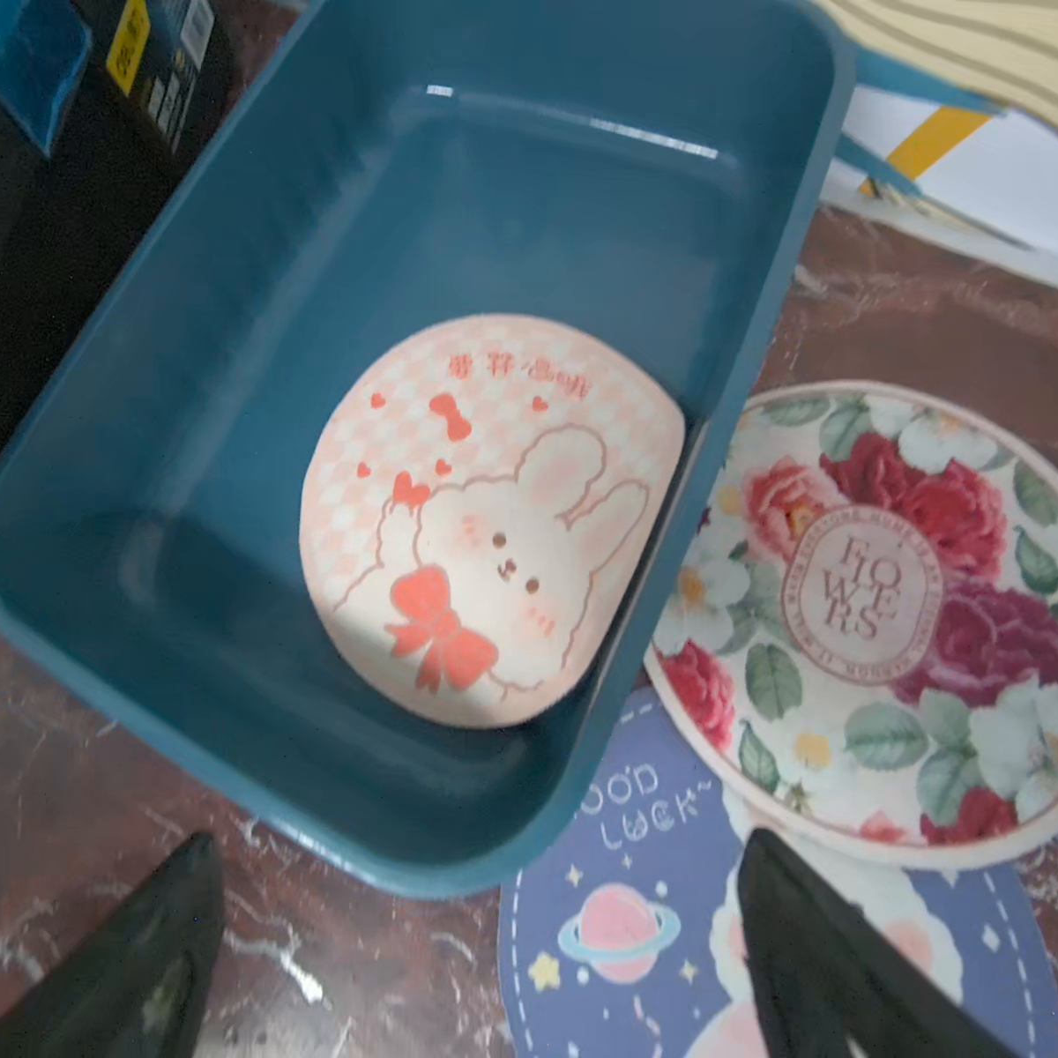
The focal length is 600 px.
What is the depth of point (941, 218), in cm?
29.6
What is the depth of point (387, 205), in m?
0.332
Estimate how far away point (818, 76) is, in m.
0.238
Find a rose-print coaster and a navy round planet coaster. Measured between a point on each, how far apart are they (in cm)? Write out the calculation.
Rose-print coaster: pixel (907, 614), depth ≈ 23.0 cm
Navy round planet coaster: pixel (634, 924), depth ≈ 21.4 cm
Difference across the image ≈ 15.0 cm
Depth difference = 23.0 - 21.4 = 1.6 cm
Straight-line distance = √(difference across the image² + depth difference²) = √(15.0² + 1.6²) = 15.1 cm
